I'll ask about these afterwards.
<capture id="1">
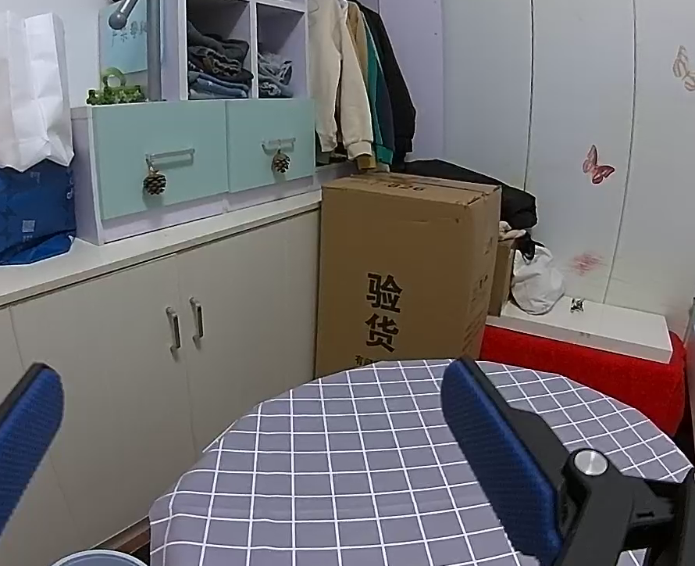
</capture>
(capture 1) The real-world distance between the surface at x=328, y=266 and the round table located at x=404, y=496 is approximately 981 mm.
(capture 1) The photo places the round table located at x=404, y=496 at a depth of 441 mm.
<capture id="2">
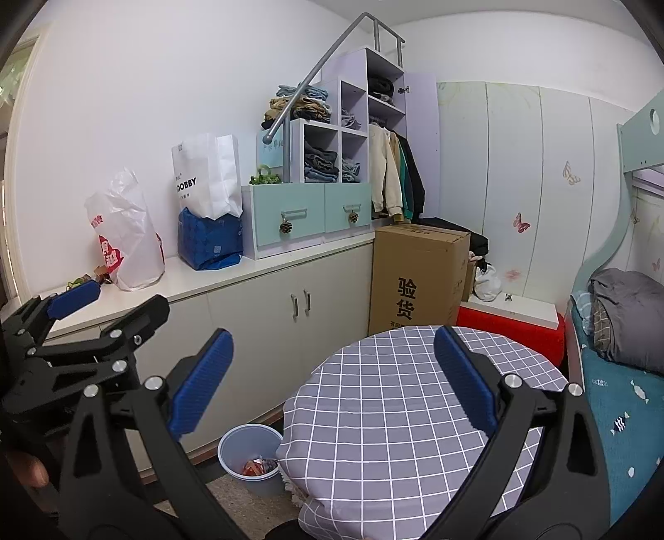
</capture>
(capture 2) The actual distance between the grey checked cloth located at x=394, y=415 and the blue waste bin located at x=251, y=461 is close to 795 mm.
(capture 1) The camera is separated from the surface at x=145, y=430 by 993 mm.
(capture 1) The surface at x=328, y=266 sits 1379 mm from the camera.
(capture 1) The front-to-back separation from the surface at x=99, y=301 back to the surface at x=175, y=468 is 290 mm.
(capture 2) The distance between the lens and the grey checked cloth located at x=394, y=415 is 358 mm.
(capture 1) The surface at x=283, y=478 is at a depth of 456 mm.
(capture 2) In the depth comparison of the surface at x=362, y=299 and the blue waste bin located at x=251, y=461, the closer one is the blue waste bin located at x=251, y=461.
